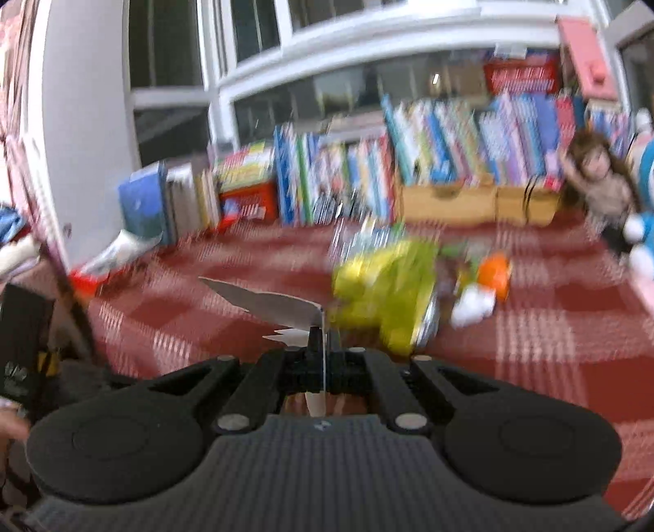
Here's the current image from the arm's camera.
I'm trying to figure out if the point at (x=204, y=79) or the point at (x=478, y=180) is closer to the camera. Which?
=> point at (x=478, y=180)
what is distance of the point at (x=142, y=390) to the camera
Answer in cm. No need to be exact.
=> 6
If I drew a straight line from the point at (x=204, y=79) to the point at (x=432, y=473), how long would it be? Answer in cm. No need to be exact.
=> 143
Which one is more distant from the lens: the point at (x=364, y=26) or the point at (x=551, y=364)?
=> point at (x=364, y=26)
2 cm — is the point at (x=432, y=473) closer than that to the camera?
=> No.
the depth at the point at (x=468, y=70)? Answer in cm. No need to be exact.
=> 78
